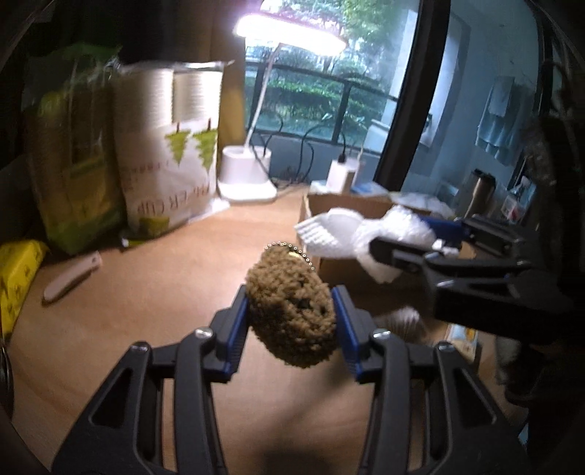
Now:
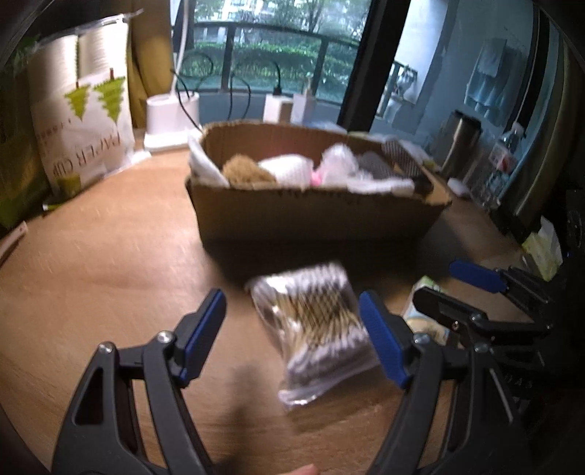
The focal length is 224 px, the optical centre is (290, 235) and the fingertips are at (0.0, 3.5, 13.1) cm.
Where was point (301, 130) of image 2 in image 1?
[364, 199]
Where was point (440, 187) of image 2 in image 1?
[467, 247]
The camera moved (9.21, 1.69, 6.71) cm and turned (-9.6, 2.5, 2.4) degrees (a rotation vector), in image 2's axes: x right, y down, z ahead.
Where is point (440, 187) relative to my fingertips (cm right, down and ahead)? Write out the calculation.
Match in image 1: (467, 247)
Lens distortion: too large to triangulate
Depth ≈ 21.9 cm
Right of the camera ≈ 17.8 cm
Down from the camera ≈ -5.8 cm
From the fingertips = (right, down, depth) - fingertips = (17.8, -5.8, 21.9) - (0.0, 3.5, 13.1) = (17.8, -9.3, 8.8) cm
Would closing now pinch that exact spot? no
